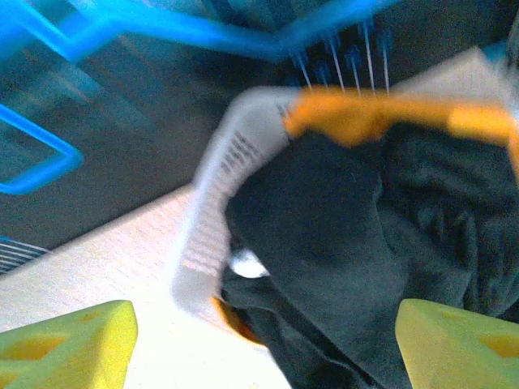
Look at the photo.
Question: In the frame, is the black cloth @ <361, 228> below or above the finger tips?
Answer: above

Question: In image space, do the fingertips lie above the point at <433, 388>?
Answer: yes

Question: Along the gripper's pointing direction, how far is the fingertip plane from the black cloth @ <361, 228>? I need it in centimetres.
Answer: 8.0 centimetres

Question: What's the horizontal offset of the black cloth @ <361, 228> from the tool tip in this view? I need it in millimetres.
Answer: right by 53 millimetres

